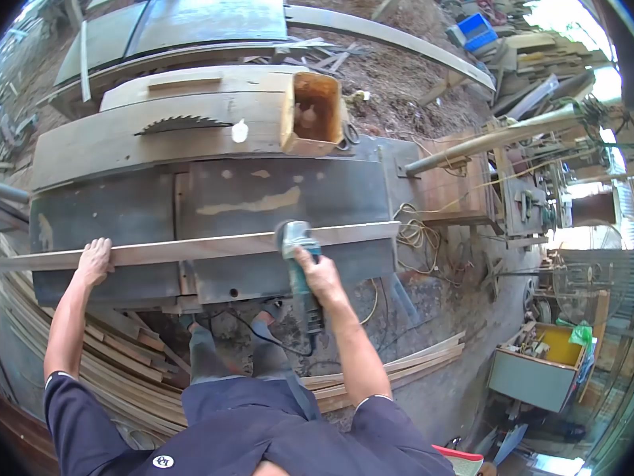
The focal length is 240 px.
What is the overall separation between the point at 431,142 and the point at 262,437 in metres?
2.09

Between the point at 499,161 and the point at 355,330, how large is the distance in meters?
1.60

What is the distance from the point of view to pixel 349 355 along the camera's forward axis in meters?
0.42

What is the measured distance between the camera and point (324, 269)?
0.48 meters

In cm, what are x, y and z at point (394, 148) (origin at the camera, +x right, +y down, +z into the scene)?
(61.6, -70.9, 177.2)

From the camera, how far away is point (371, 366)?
1.320 ft

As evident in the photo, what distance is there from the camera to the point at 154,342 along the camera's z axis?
3.391 feet

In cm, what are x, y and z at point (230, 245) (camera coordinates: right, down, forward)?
(-20.8, 1.8, 56.4)

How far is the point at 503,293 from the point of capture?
2271 mm

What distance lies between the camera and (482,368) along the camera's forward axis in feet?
6.84

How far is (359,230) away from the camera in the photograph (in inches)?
27.86

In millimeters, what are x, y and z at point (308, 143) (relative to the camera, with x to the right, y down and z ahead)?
(-20, -210, 514)

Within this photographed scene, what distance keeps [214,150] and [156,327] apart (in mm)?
1257

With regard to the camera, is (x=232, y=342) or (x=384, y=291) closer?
(x=232, y=342)

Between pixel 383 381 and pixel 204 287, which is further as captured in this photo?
pixel 204 287

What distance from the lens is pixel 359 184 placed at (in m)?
0.72

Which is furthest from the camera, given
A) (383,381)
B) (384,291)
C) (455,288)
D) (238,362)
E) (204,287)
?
(455,288)

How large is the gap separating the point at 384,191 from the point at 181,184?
1.962ft

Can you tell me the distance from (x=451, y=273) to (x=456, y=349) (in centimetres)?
76.4

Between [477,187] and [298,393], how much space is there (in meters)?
1.61

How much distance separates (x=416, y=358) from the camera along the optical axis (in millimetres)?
1717

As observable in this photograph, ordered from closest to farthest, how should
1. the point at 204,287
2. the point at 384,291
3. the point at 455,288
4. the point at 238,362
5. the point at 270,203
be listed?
the point at 204,287, the point at 270,203, the point at 238,362, the point at 384,291, the point at 455,288
